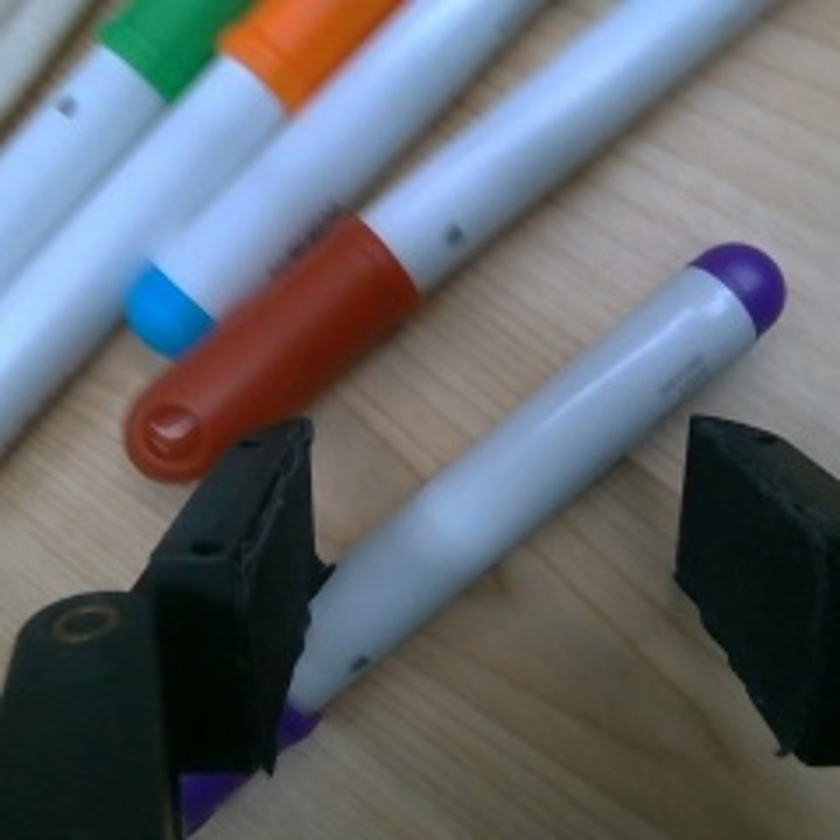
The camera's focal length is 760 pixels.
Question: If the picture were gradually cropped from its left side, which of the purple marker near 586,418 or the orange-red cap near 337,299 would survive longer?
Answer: the purple marker

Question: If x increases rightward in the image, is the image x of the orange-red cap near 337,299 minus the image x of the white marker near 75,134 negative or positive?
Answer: positive

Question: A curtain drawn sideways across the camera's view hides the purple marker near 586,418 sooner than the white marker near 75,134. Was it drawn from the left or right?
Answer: right

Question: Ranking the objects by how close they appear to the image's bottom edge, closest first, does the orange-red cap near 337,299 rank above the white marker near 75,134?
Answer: yes

